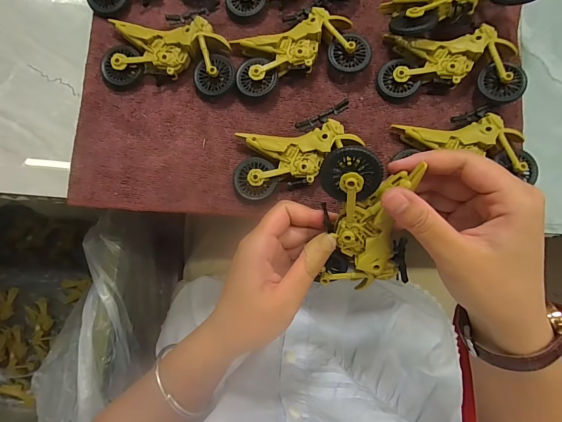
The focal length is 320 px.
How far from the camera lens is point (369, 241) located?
0.708 ft

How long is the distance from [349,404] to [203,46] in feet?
1.087

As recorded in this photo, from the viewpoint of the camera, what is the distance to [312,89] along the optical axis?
0.292m

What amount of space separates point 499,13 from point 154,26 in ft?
1.026

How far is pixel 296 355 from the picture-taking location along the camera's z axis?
32.7 centimetres

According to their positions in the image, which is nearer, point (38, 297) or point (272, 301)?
point (272, 301)

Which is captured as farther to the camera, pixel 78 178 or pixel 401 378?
pixel 401 378

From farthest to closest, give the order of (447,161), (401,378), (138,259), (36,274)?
(36,274) > (138,259) > (401,378) > (447,161)

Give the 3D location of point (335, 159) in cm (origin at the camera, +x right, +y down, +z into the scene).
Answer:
(3.3, -3.1, 19.2)

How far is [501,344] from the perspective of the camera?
0.196 m

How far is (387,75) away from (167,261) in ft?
1.392

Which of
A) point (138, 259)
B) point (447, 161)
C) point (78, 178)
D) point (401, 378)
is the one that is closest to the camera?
point (447, 161)

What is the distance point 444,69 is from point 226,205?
21.8cm

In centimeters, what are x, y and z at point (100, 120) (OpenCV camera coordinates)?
(-16.0, -8.0, 28.1)

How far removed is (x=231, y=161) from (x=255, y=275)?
0.116 meters

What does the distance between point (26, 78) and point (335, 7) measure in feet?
0.951

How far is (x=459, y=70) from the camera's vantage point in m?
0.274

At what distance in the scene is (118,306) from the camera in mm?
379

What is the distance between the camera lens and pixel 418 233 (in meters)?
0.187

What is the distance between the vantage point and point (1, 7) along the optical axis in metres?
0.300

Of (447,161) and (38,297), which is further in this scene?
(38,297)

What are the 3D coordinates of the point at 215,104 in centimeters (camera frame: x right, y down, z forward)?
(-5.9, -9.5, 28.5)

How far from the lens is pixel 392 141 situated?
0.939 feet
